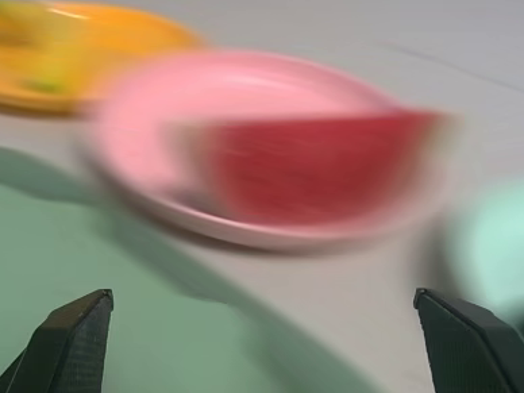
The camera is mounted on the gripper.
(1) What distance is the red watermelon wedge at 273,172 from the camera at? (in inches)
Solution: 10
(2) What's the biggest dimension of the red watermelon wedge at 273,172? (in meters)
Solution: 0.11
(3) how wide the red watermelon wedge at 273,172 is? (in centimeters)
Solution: 5
